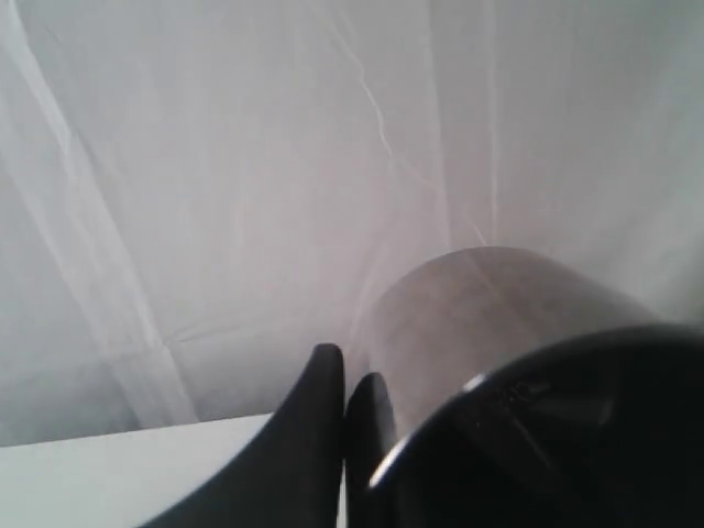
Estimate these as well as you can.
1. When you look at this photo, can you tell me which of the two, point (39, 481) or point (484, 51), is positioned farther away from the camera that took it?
Point (39, 481).
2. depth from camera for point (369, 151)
0.442 m.
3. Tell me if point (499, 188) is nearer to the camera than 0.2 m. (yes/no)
No.
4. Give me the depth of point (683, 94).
0.430 m.
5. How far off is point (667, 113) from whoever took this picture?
0.438 m.
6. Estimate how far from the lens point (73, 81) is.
0.408 m.
